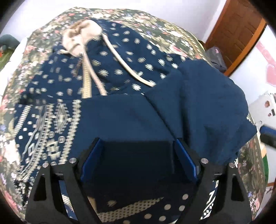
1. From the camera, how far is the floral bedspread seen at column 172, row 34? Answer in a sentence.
The z-distance from the camera to the floral bedspread seen at column 172, row 34 is 26.9 cm.
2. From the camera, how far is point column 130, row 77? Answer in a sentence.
The z-distance from the camera to point column 130, row 77 is 15.5 cm.
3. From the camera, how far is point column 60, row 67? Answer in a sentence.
The z-distance from the camera to point column 60, row 67 is 14.9 cm.
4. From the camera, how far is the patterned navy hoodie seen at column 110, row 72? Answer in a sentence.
The z-distance from the camera to the patterned navy hoodie seen at column 110, row 72 is 14.1 cm.
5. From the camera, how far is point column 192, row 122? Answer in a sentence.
The z-distance from the camera to point column 192, row 122 is 11.5 cm.
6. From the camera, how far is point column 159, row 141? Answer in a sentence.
The z-distance from the camera to point column 159, row 141 is 12.3 cm.
